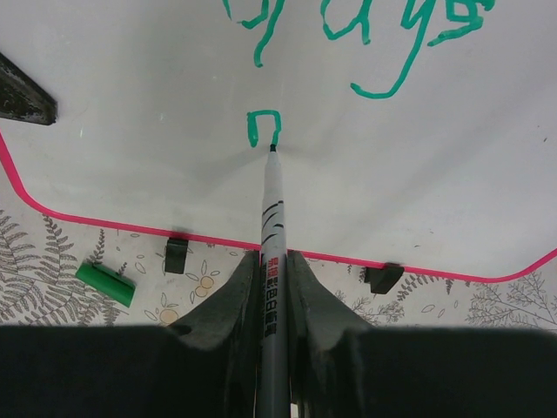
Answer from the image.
- depth at the point at 137,113: 17.4 centimeters
- farther one between the point at 429,221 and the point at 63,125: The point at 429,221
- depth order the point at 211,253 vs the point at 515,78 - farther: The point at 211,253
- the point at 555,85 distance to camera: 15.8 centimeters
